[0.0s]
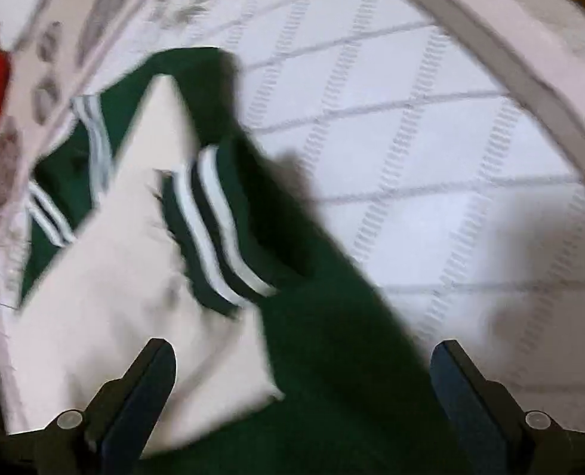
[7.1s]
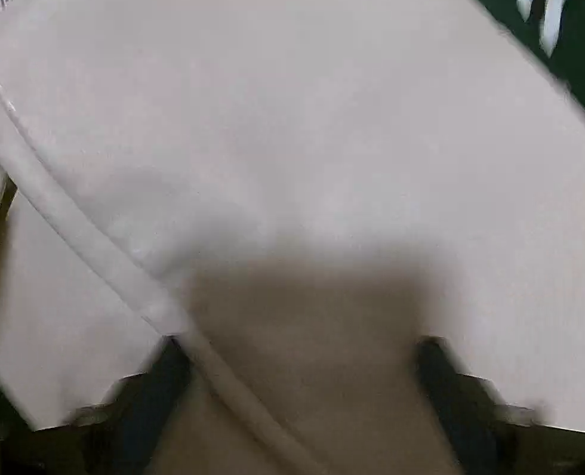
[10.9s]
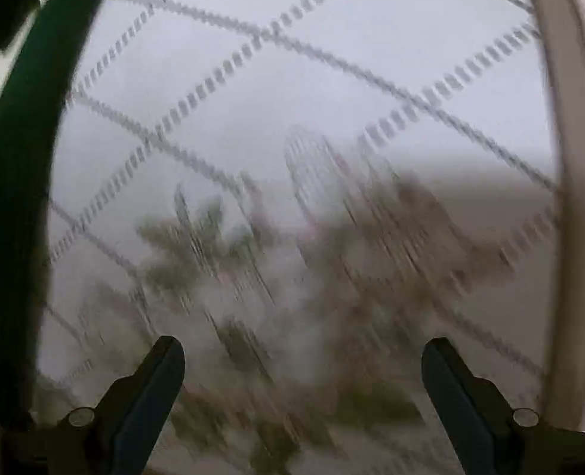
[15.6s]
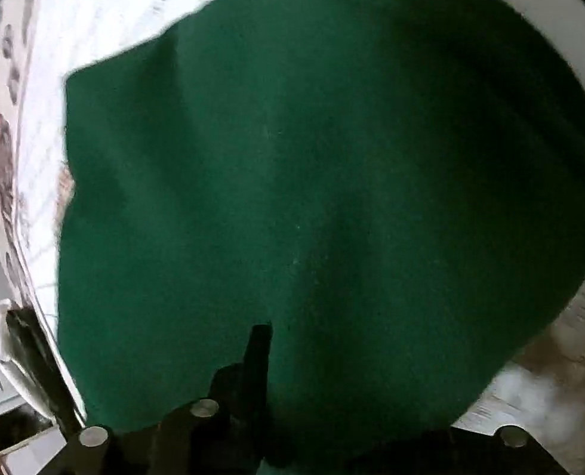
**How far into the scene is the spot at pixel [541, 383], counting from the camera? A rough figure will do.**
120 mm.

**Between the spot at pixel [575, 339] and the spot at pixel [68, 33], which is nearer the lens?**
The spot at pixel [575, 339].

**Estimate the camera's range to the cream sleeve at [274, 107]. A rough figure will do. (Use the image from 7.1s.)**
122 mm.

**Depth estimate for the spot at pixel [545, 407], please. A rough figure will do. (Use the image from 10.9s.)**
110 mm.

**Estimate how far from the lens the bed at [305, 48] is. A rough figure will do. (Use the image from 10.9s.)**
124 mm.

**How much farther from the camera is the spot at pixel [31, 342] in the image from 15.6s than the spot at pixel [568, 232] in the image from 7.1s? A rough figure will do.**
781 mm.

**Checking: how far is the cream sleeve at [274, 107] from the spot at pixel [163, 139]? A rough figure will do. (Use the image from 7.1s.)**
41 mm.

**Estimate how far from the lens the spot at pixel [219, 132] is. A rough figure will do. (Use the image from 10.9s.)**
133 mm.

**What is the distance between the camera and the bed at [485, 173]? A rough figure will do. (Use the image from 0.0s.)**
191 mm.

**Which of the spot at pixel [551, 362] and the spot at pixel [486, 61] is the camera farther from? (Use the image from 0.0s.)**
The spot at pixel [486, 61].

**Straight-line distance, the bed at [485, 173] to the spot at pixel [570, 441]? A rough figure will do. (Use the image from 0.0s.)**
165 mm.

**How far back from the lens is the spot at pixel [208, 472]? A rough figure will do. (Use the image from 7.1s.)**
106 mm.

